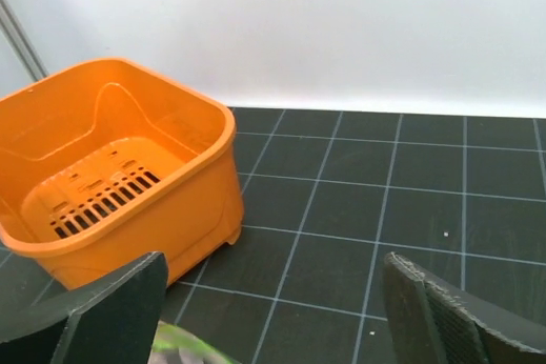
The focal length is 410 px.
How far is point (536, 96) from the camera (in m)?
0.66
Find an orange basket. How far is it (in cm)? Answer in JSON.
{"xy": [101, 165], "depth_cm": 69.3}
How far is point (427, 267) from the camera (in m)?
0.49
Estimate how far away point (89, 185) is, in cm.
66.2
